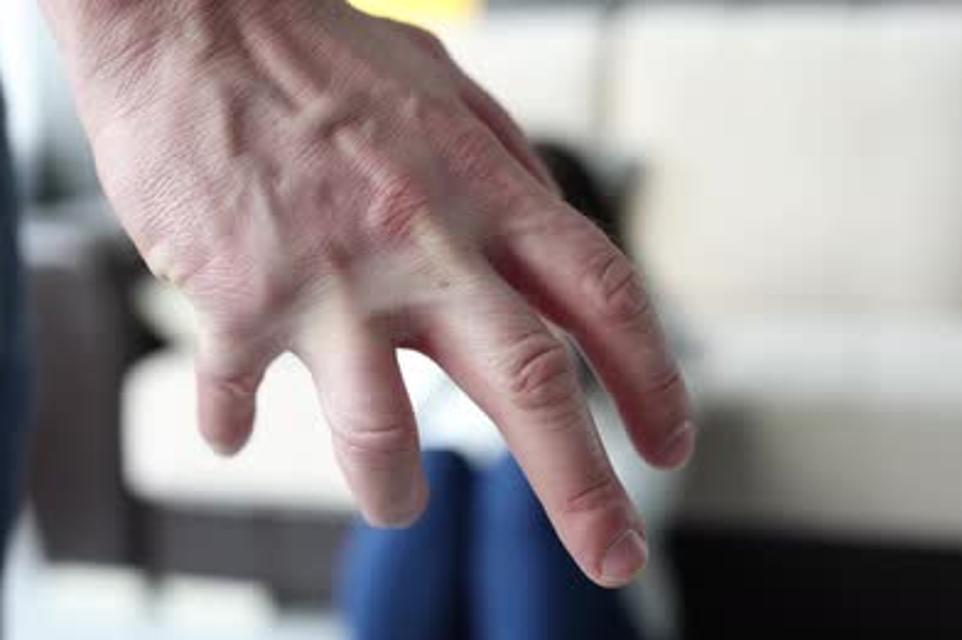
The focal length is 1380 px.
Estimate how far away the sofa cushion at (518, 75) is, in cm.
222.5
